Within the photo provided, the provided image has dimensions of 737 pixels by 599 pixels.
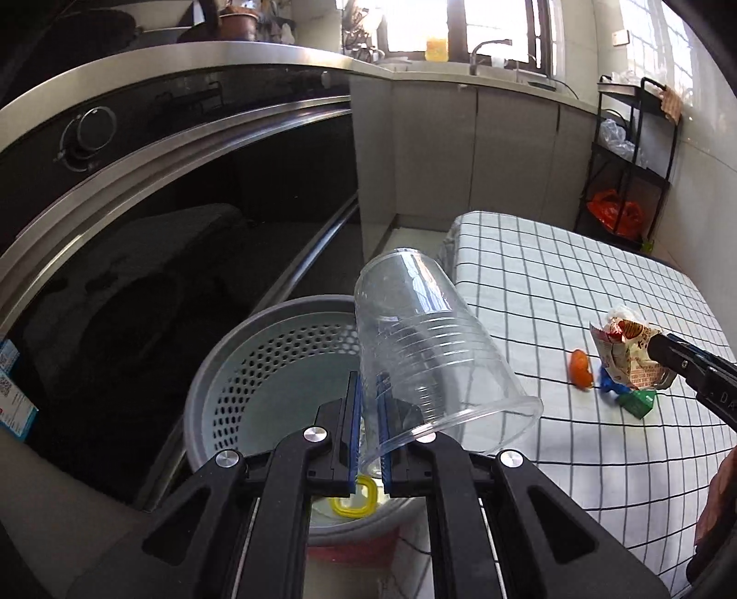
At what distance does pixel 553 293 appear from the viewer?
0.357 meters

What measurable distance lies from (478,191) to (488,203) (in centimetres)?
7.7

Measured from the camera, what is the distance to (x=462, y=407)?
0.261ft

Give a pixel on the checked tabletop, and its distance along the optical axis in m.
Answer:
(576, 285), 0.366 m

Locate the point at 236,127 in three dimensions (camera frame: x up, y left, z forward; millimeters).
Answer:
(256, 187, 308)

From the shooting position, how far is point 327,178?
1.988ft

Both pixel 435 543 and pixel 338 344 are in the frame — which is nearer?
pixel 435 543

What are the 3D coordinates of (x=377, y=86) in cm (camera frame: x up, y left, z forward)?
(77.9, -3.0, 76.8)

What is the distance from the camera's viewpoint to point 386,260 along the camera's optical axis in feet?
0.484

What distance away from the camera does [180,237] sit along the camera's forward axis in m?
0.276

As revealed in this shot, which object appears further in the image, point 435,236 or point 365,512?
point 435,236

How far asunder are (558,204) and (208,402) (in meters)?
1.415

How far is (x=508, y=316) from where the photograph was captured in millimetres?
330

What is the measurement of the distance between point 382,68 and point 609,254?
0.918 meters

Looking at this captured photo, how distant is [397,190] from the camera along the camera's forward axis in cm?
126.6

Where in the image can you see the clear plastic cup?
[424, 350]

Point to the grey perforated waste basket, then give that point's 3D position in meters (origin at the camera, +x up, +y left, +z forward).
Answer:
(258, 369), at (-0.078, 0.143, 0.341)

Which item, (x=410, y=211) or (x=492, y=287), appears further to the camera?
(x=410, y=211)

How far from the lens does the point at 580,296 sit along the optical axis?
13.66 inches

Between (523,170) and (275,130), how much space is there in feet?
3.521
